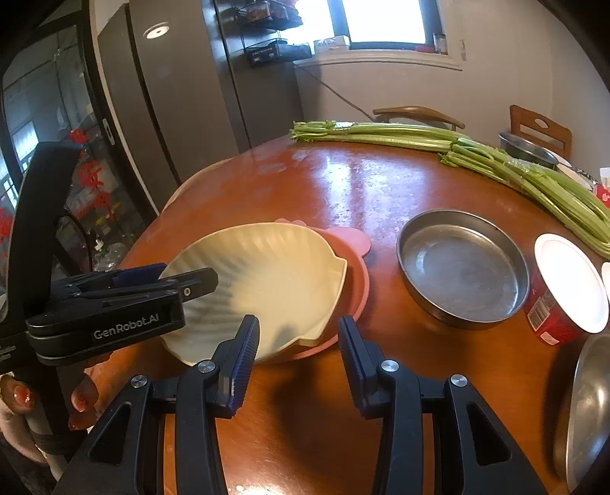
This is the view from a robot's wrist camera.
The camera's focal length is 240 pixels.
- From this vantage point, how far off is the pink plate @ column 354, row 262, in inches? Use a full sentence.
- From the lens, the pink plate @ column 354, row 262 is about 6.9 inches away.
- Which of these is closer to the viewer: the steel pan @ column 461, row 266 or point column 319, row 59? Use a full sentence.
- Comparing the steel pan @ column 461, row 266 with point column 319, row 59, the nearer to the camera is the steel pan @ column 461, row 266.
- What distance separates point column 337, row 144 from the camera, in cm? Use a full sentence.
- The range from the camera to point column 337, row 144 is 46.5 centimetres.
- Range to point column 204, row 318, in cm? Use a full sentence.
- The camera sees point column 204, row 318 at a depth of 16.2 centimetres.
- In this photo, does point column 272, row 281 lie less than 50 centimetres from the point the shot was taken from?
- Yes.
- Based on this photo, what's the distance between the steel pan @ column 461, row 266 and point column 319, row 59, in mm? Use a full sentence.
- The straight-line distance between the steel pan @ column 461, row 266 and point column 319, row 59 is 1334 millimetres.
